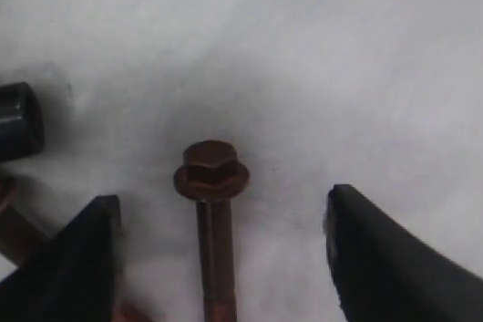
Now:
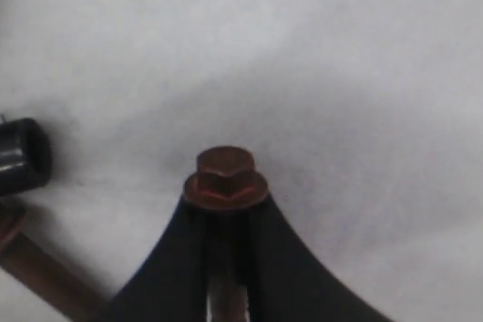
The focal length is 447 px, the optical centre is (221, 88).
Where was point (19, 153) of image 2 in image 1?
[19, 119]
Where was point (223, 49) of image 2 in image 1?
[225, 23]
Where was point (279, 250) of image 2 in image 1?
on the gripper
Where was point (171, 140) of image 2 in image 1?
[167, 112]
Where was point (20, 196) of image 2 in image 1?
[7, 165]
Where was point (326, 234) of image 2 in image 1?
[305, 206]
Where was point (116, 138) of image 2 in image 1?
[112, 108]
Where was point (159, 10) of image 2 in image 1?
out of view
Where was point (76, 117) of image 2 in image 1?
[72, 85]
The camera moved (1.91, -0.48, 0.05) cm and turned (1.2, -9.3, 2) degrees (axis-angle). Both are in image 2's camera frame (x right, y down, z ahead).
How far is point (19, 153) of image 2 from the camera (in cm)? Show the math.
Same point in image 1: (19, 119)
Lens distortion: small
Without the rotation = (19, 119) rotated by (-1.2, 9.3, -2) degrees = (102, 132)
Parallax in x = 102 − 19 = 83 px
Pixels from centre = 102 − 221 = -119 px
Depth = (focal length × move right − pixels from centre × move ahead) ÷ parallax = (447 × 1.91 − (-119) × 0.05) ÷ 83 = (853.77 − (-5.95)) ÷ 83 = 859.72 ÷ 83 = 10.4 cm
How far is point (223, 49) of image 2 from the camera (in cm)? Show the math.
Same point in image 1: (225, 23)
Lens distortion: small
Without the rotation = (225, 23) rotated by (-1.2, 9.3, -2) degrees = (296, 30)
Parallax in x = 296 − 223 = 73 px
Pixels from centre = 296 − 221 = 75 px
Depth = (focal length × move right − pixels from centre × move ahead) ÷ parallax = (447 × 1.91 − 75 × 0.05) ÷ 73 = (853.77 − 3.75) ÷ 73 = 850.02 ÷ 73 = 11.6 cm
